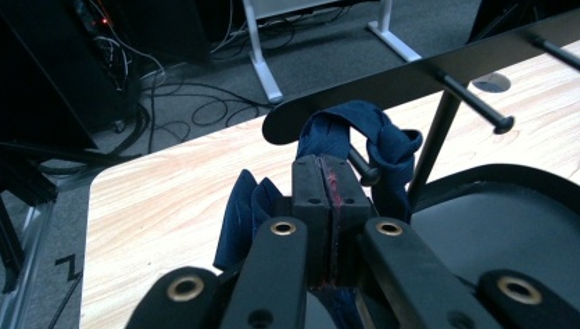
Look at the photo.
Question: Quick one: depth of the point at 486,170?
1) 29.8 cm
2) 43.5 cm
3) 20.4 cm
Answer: 1) 29.8 cm

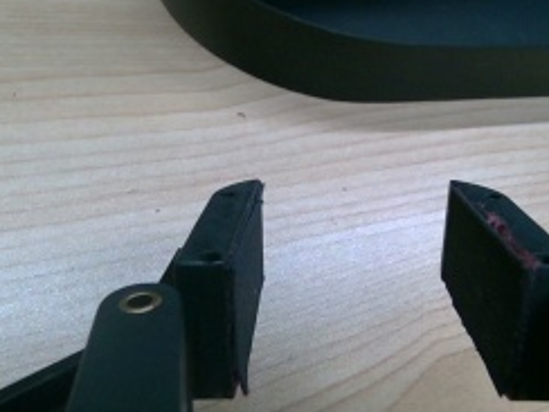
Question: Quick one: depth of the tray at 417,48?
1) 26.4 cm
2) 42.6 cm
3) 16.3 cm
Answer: 3) 16.3 cm

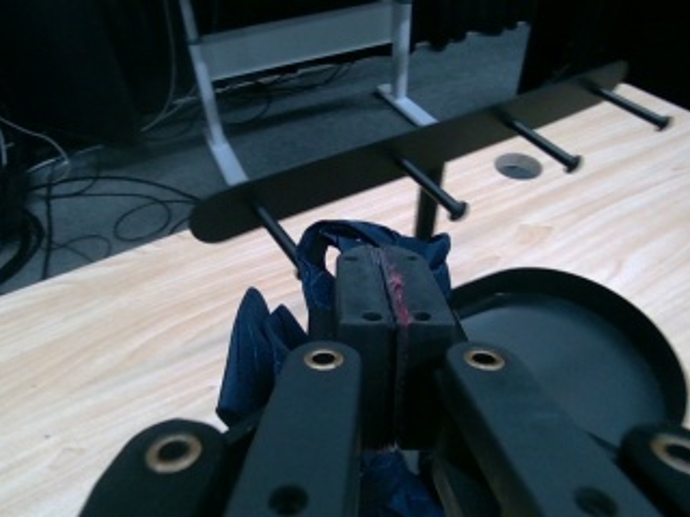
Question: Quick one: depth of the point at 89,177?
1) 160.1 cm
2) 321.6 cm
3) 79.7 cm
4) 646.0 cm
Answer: 1) 160.1 cm

